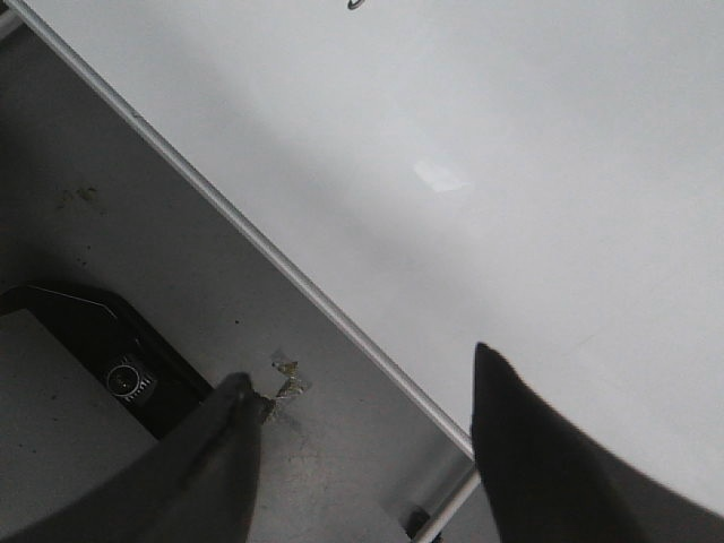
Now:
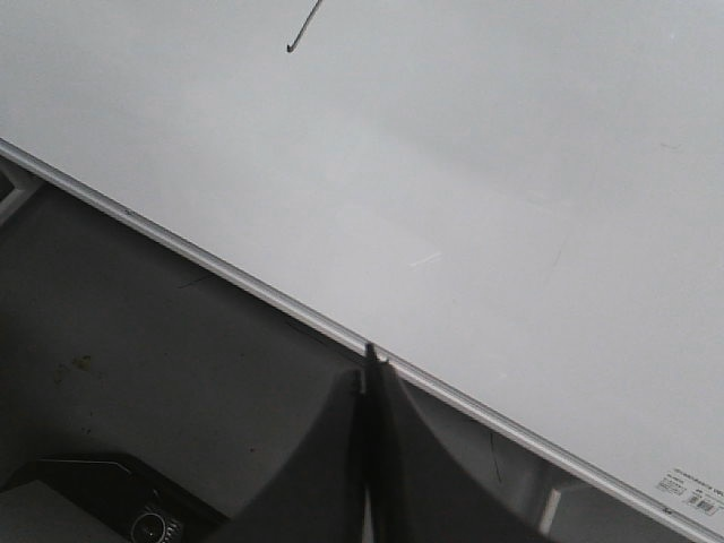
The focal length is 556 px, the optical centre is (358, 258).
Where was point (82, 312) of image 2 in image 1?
[93, 142]
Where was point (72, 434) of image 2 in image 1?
[68, 263]
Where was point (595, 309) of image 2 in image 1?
[606, 397]
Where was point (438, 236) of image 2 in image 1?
[464, 268]
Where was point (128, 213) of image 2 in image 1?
[135, 116]
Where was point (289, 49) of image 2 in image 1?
[351, 5]
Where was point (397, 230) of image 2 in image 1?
[421, 244]
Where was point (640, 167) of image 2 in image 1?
[720, 292]
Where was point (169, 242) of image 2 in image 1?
[174, 162]
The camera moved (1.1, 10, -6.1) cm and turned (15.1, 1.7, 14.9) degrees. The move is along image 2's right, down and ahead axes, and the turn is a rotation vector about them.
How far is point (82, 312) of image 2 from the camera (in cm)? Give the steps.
Same point in image 1: (93, 142)
Lens distortion: small
Without the rotation = (93, 142) rotated by (-15.1, -1.7, -14.9) degrees = (71, 363)
Disparity in y = 363 - 312 = 51 px
Pixels from centre = 363 - 258 = 105 px
Depth = (focal length · move down - pixels from centre · move ahead) / disparity = (556 · 10 - 105 · (-6.1)) / 51 = (5560 - (-640.5)) / 51 = 6200.5 / 51 = 121.6 cm
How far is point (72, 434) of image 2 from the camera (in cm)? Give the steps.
Same point in image 1: (68, 263)
Lens distortion: small
Without the rotation = (68, 263) rotated by (-15.1, -1.7, -14.9) degrees = (61, 497)
Disparity in y = 497 - 434 = 63 px
Pixels from centre = 497 - 258 = 239 px
Depth = (focal length · move down - pixels from centre · move ahead) / disparity = (556 · 10 - 239 · (-6.1)) / 63 = (5560 - (-1457.9)) / 63 = 7017.9 / 63 = 111.4 cm
